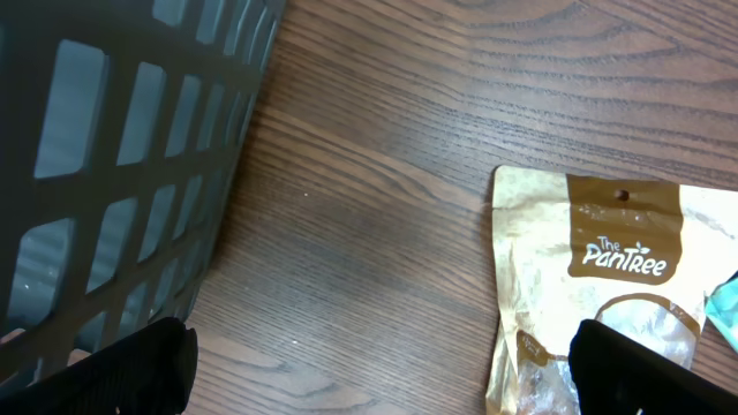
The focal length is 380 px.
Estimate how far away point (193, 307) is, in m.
0.247
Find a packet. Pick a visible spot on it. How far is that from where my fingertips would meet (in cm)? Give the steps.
Where the fingertips would meet: at (366, 340), depth ≈ 9.5 cm
Packet: at (616, 248), depth ≈ 22.9 cm
Forward = object depth − fingertip depth = 22.9 − 9.5 = 13.4 cm
Right of the fingertips ≈ 15.3 cm
Down from the fingertips ≈ -0.9 cm
Total distance = √(forward² + right² + down²) = √(13.4² + 15.3² + (-0.9)²) = 20.4 cm
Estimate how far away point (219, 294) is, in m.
0.260
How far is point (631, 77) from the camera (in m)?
0.221
